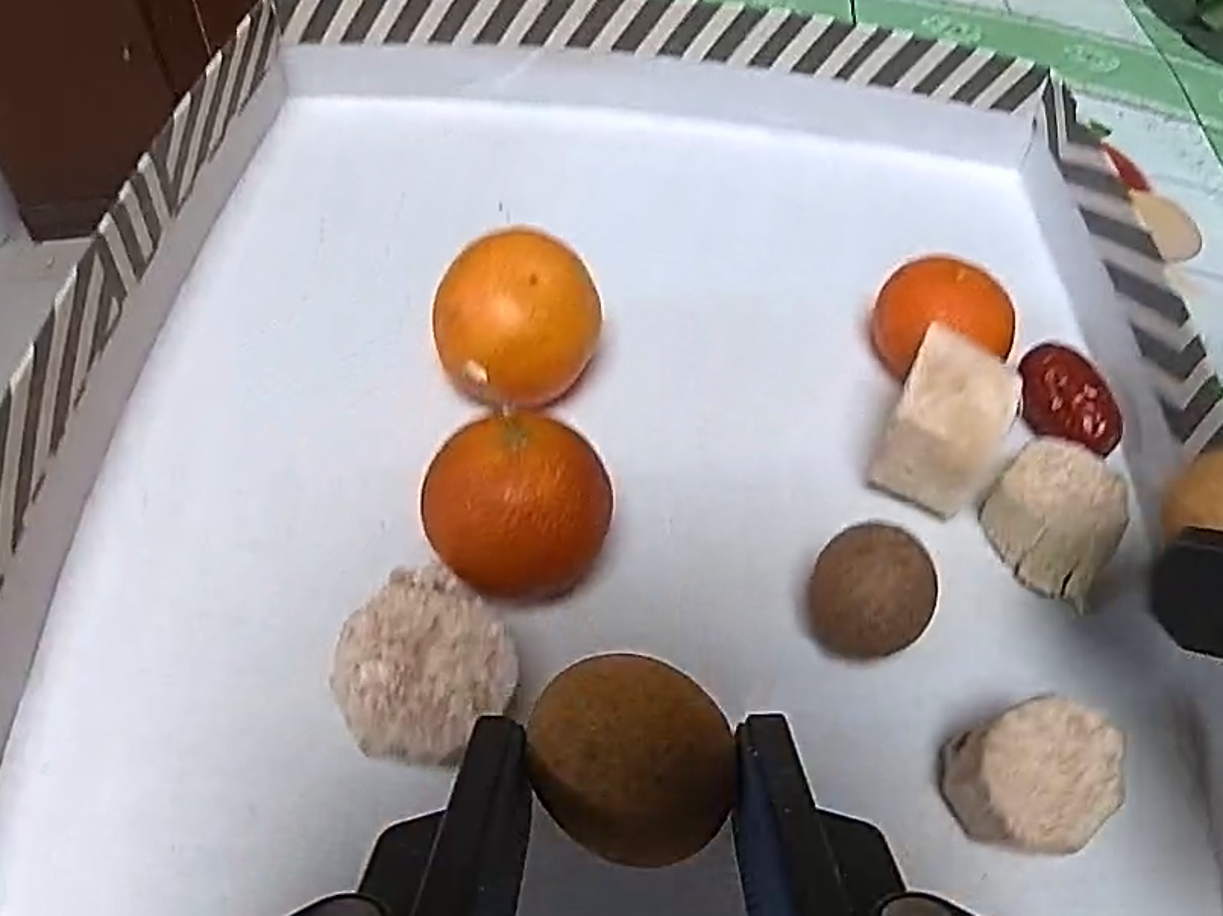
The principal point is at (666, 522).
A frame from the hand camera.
Hey, could you tell me where the red date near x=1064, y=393 sits relative to the gripper camera? Give me x, y, z in cm, with the axes defined as x right, y down, z forward.
=> (9.3, -2.3, 18.2)
